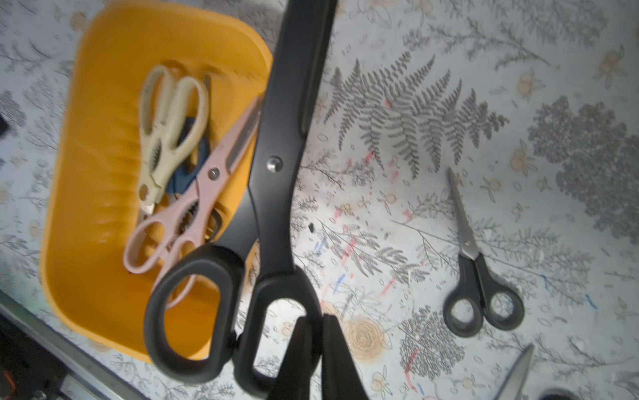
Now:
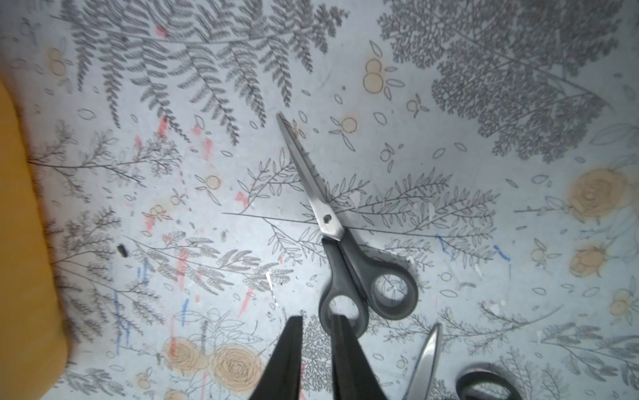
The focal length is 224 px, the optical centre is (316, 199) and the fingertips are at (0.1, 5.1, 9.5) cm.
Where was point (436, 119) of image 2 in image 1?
[556, 196]
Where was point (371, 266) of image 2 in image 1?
[494, 285]
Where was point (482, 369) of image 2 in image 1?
[562, 394]
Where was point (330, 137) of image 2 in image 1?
[480, 190]
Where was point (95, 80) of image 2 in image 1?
[336, 120]
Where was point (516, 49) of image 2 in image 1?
[618, 166]
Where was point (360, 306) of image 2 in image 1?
[478, 313]
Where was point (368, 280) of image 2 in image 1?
[488, 295]
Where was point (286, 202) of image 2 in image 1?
[437, 224]
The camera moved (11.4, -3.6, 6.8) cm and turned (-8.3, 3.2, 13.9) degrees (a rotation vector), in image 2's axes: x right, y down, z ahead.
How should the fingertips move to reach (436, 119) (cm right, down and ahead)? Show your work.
In image 1: (556, 196)
Lens distortion: small
With the camera's turn undone = (556, 196) rotated by (8.3, -3.2, -13.9) degrees = (526, 110)
Disparity in x = 526 - 436 = 90 px
Pixels from centre = 526 - 316 = 210 px
Depth = (focal length × move right - pixels from centre × move ahead) / disparity = (224 × 11.4 - 210 × 6.8) / 90 = (2553.6 - 1428) / 90 = 1125.6 / 90 = 12.5 cm
Right of the camera ≈ 6.8 cm
Down from the camera ≈ -4.2 cm
From the fingertips = (right, down, depth) - fingertips = (6.8, -4.2, 12.5) - (0.1, 5.1, 9.5) = (6.7, -9.3, 3.0) cm
If I closed now, would that point be between the fingertips? no
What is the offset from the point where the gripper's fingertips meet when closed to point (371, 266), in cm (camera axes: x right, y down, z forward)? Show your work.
In image 1: (494, 285)
Lens distortion: small
With the camera's turn undone = (494, 285) rotated by (8.3, -3.2, -13.9) degrees = (480, 207)
Disparity in x = 480 - 371 = 109 px
Pixels from centre = 480 - 316 = 164 px
Depth = (focal length × move right - pixels from centre × move ahead) / disparity = (224 × 11.4 - 164 × 6.8) / 109 = (2553.6 - 1115.2) / 109 = 1438.4 / 109 = 13.2 cm
Right of the camera ≈ 3.2 cm
Down from the camera ≈ 3.6 cm
From the fingertips = (right, down, depth) - fingertips = (3.2, 3.6, 13.2) - (0.1, 5.1, 9.5) = (3.1, -1.5, 3.7) cm
If I closed now, would that point be between the fingertips? no
